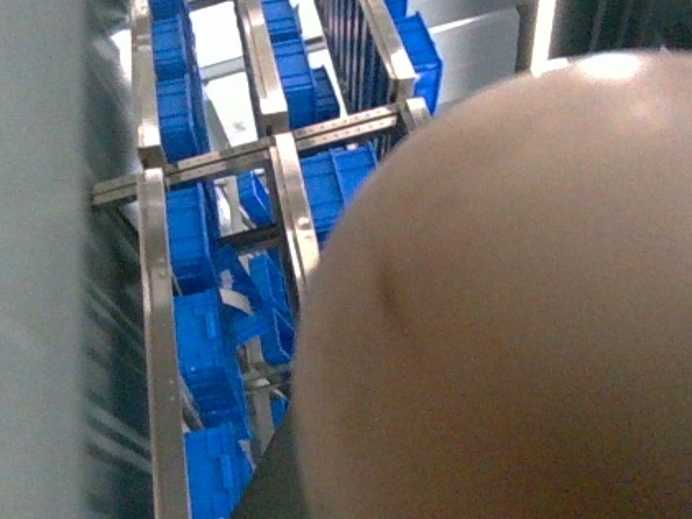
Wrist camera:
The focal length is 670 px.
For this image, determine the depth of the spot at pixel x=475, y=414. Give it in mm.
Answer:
Estimated at 65 millimeters.
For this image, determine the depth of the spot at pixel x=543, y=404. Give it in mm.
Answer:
Estimated at 63 millimeters.
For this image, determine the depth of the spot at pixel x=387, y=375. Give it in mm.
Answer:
Estimated at 72 millimeters.
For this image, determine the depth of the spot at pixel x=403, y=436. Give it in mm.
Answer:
Estimated at 70 millimeters.
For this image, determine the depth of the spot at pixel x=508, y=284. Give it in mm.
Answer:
Estimated at 66 millimeters.
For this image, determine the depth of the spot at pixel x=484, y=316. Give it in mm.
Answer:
Estimated at 66 millimeters.
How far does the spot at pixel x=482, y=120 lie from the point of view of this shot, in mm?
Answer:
The camera is 77 millimeters from the spot at pixel x=482, y=120.
